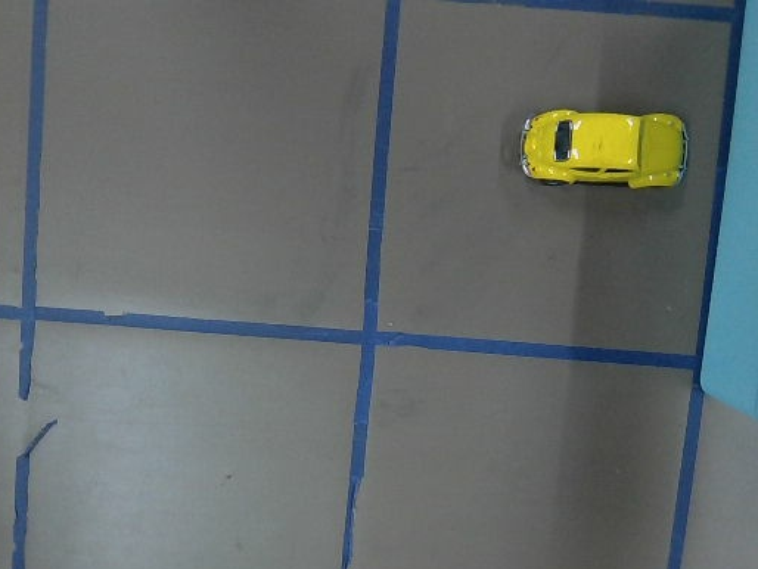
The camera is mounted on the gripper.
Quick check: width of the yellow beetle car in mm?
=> 45
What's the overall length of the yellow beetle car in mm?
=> 109
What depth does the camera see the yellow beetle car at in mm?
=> 453
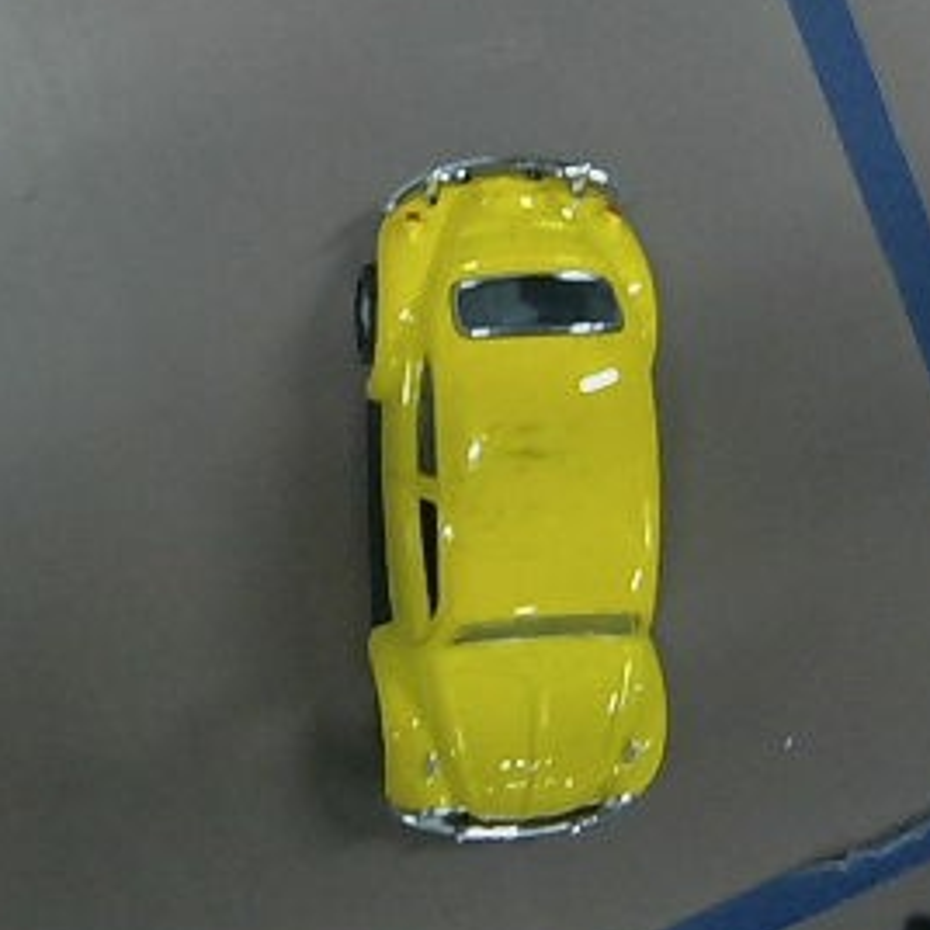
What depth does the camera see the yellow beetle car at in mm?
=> 241
